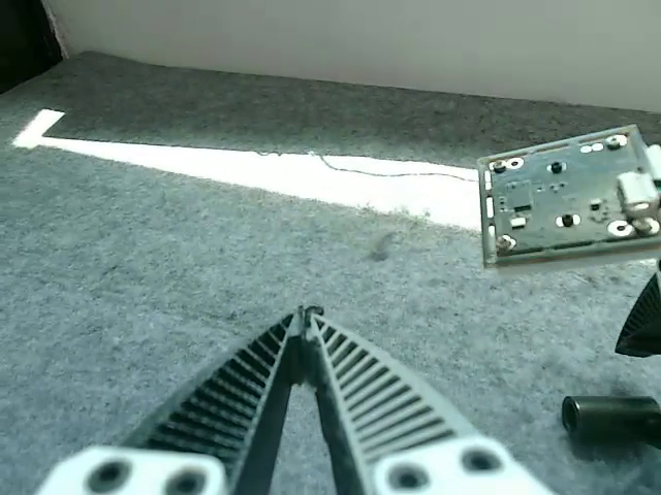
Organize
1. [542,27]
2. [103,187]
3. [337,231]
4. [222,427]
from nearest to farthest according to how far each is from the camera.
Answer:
[222,427] → [337,231] → [103,187] → [542,27]

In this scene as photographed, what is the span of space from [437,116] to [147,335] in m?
0.295

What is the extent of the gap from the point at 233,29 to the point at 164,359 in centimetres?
35.7

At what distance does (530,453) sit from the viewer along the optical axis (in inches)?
7.75

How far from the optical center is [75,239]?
1.012ft

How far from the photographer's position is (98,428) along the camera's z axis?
0.213m

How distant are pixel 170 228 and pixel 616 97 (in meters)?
0.380

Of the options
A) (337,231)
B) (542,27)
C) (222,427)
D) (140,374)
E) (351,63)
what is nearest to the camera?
(222,427)

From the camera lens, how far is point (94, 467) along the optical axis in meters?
0.070

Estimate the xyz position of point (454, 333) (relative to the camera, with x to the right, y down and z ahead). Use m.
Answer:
(0.064, 0.045, 0.241)

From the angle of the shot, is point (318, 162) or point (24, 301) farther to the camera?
point (318, 162)

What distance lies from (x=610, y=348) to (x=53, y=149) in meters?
0.427

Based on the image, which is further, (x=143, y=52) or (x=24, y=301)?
(x=143, y=52)

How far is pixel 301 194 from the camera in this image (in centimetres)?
33.3

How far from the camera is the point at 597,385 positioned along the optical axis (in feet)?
0.713

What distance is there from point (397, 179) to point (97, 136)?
26.2 cm

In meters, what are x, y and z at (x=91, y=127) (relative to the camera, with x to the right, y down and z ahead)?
(-0.213, -0.107, 0.416)

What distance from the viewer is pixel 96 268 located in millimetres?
288

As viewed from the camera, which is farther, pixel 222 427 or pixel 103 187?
pixel 103 187

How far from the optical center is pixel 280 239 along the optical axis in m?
0.299

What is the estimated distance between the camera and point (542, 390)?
217mm

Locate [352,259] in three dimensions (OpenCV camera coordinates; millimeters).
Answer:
(14, 7, 283)

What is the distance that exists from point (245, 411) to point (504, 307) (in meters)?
0.195
